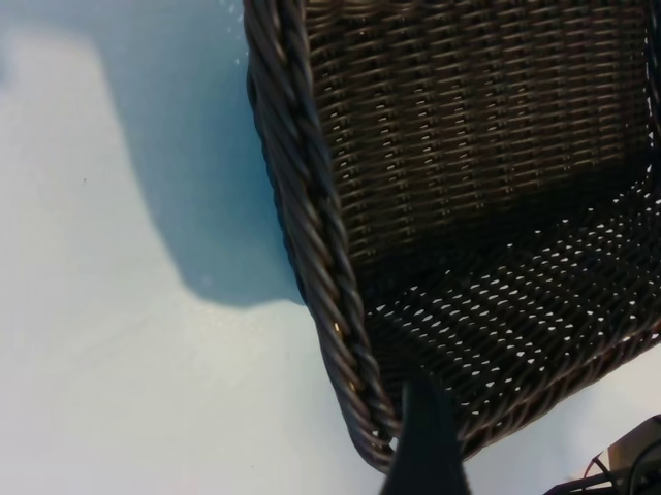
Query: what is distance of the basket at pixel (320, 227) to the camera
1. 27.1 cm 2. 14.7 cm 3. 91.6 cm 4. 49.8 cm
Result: 2.
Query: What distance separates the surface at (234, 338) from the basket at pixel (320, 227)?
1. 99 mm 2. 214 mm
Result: 1.
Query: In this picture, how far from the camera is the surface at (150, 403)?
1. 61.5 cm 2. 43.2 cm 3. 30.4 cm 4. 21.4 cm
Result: 4.
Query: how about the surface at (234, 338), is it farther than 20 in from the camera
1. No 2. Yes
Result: 1.
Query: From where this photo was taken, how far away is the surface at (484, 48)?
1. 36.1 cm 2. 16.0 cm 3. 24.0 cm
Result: 3.
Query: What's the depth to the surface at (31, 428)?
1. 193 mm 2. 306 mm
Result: 1.
